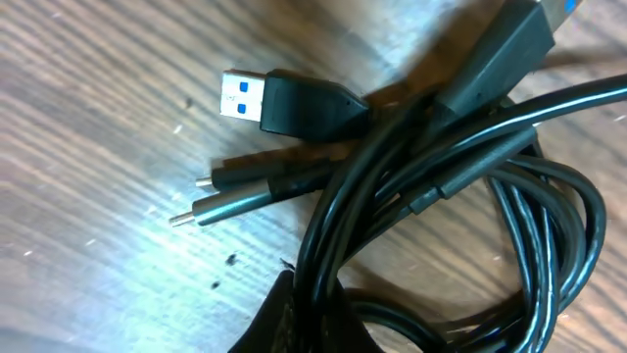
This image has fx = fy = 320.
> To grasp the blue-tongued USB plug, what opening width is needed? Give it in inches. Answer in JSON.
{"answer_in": 0.7}
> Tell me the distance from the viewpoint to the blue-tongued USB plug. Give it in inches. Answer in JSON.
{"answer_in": 3.5}
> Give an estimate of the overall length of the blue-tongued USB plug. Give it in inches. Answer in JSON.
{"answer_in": 1.7}
